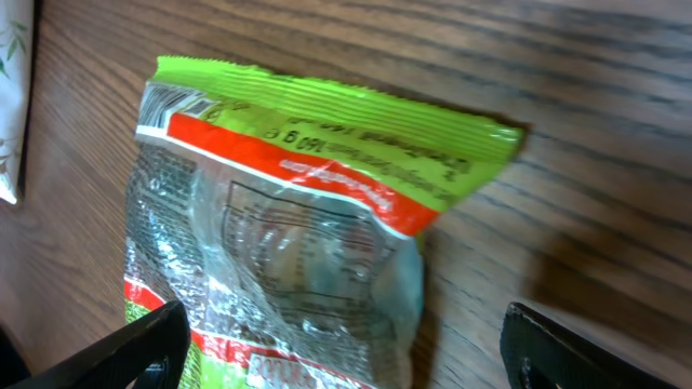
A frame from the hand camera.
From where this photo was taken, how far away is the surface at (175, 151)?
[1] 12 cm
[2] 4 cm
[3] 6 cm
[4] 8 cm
[1] 12 cm
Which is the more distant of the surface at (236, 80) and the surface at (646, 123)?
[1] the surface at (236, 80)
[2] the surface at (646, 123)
[1] the surface at (236, 80)
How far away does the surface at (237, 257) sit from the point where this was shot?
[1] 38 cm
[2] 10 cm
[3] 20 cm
[2] 10 cm
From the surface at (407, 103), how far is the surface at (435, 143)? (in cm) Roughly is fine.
2 cm
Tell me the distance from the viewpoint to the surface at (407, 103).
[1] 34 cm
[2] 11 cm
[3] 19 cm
[2] 11 cm
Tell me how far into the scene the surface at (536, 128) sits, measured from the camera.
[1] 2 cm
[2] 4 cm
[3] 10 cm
[3] 10 cm
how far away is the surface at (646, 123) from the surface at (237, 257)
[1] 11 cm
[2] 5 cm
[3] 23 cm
[1] 11 cm
